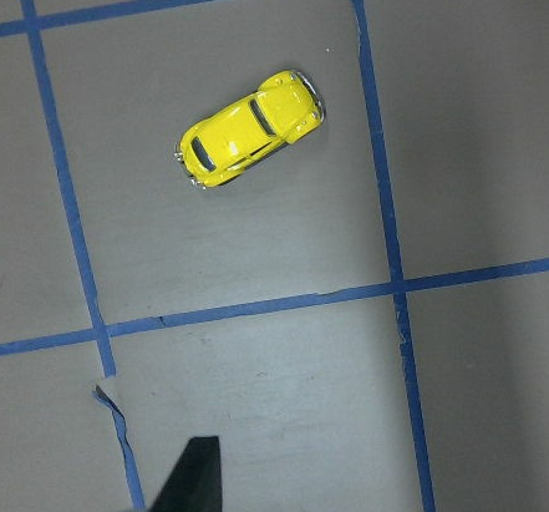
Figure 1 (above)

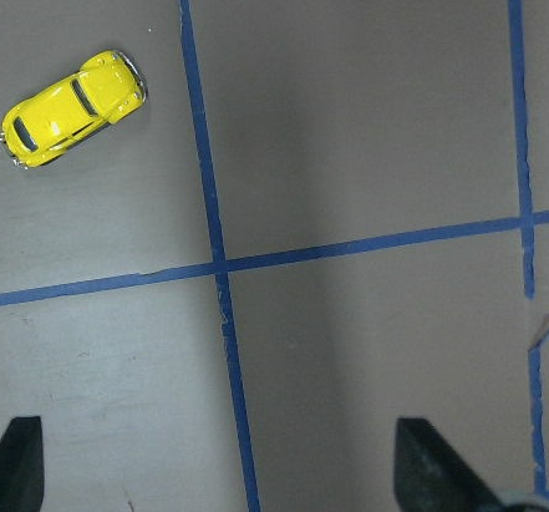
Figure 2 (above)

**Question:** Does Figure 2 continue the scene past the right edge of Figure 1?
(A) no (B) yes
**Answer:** B

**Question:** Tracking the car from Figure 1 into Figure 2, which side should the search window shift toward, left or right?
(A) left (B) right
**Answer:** A

